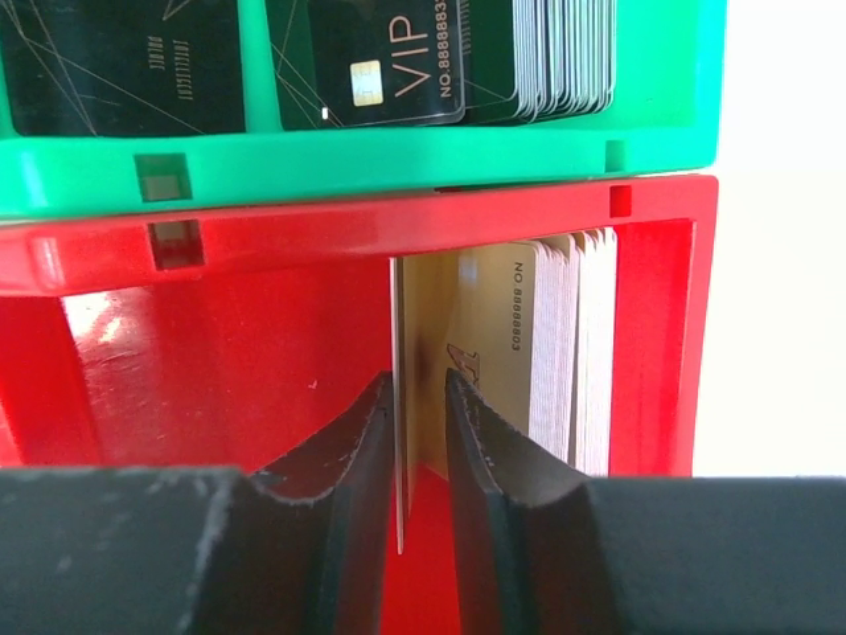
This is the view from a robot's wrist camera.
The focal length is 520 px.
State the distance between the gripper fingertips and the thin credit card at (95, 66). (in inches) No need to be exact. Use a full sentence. The thin credit card at (95, 66) is located 5 inches from the end effector's fingertips.
